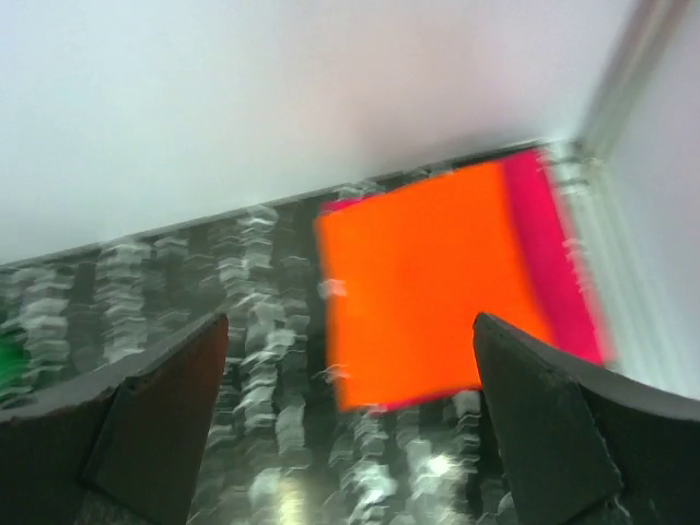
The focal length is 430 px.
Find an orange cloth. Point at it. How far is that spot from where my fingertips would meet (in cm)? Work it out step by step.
Where the fingertips would meet: pixel (349, 323), depth ≈ 14.9 cm
Orange cloth: pixel (423, 256), depth ≈ 44.5 cm
Ahead = object depth − fingertip depth = 44.5 − 14.9 = 29.6 cm
Right of the fingertips ≈ 7.4 cm
Down from the fingertips ≈ -3.0 cm
Distance = √(ahead² + right² + down²) = √(29.6² + 7.4² + (-3.0)²) = 30.7 cm
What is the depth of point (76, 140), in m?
0.42
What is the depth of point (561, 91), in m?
0.43
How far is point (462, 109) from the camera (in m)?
0.44
